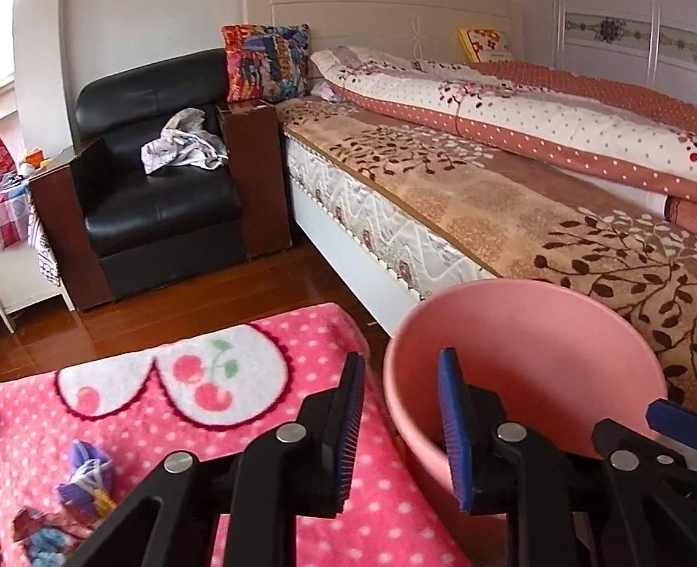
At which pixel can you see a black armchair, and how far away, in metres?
(154, 204), 1.099 metres

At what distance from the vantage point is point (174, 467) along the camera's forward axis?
69 millimetres

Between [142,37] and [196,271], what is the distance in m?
1.152

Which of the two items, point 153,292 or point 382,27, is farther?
point 382,27

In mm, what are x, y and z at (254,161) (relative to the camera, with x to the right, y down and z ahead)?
(-319, -395, 1173)

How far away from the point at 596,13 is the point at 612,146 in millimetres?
2518

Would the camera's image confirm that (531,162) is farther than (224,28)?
No

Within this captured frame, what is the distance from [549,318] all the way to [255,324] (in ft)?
0.917

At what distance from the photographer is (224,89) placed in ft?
4.560

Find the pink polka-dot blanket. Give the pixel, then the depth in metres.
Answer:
(399, 566), 0.169 metres

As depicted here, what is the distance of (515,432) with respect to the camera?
0.243 feet

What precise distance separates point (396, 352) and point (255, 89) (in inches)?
57.73

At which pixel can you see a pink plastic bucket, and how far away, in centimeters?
[553,315], 32.7 centimeters

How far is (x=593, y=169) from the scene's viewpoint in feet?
1.664

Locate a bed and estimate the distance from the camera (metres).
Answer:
[522, 216], 0.479 metres

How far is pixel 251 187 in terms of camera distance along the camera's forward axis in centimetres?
121.4

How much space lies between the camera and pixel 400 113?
38.04 inches

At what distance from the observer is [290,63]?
1.428 meters

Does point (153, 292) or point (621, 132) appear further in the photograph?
point (153, 292)

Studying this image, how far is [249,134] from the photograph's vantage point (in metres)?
1.119

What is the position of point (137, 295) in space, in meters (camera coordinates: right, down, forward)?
(-0.796, 0.053, 1.256)
